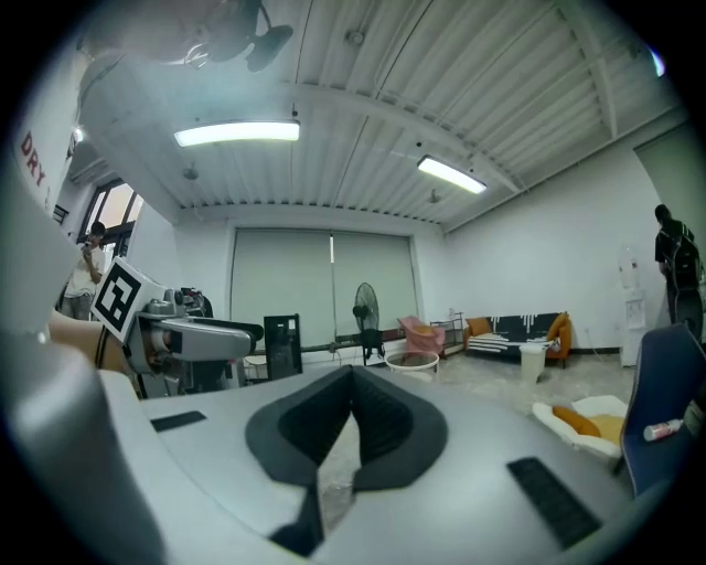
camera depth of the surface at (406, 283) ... 11 ft
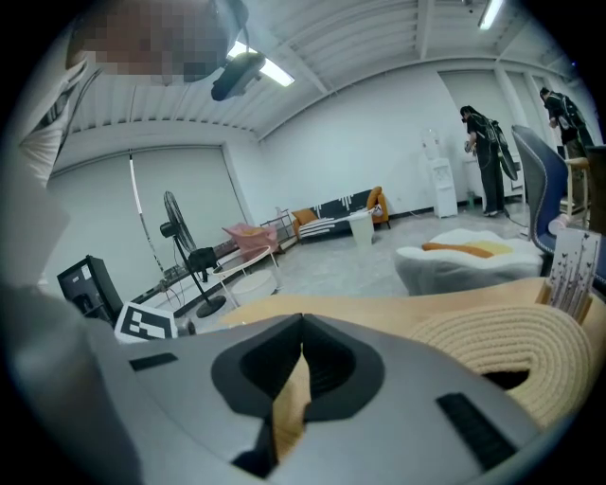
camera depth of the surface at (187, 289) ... 5 ft
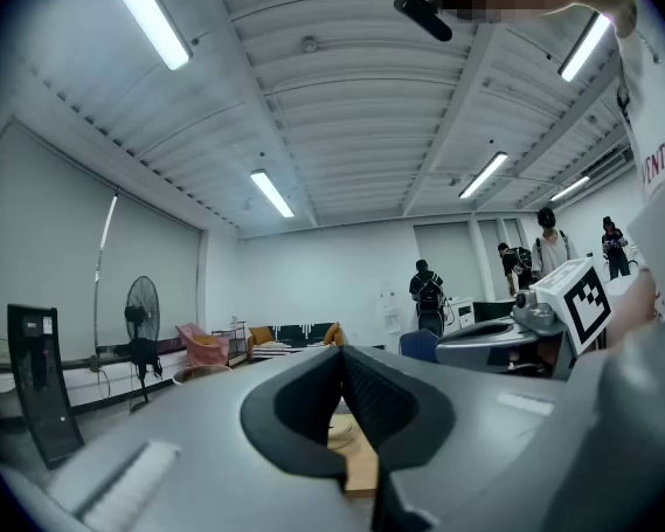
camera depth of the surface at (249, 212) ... 11 ft
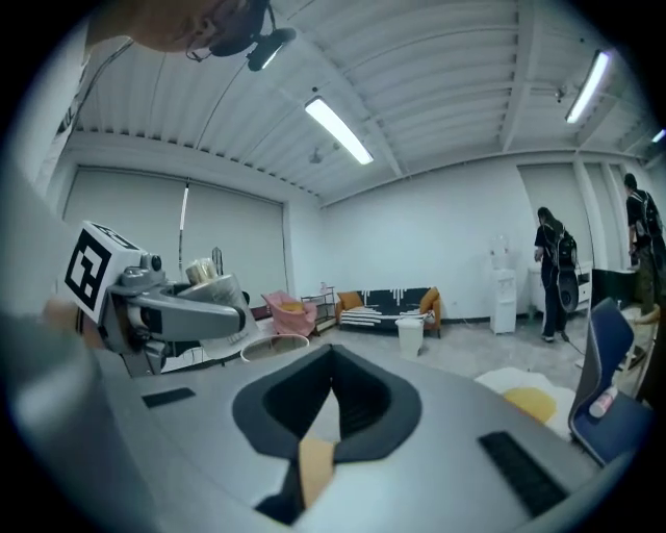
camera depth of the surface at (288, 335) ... 5 ft
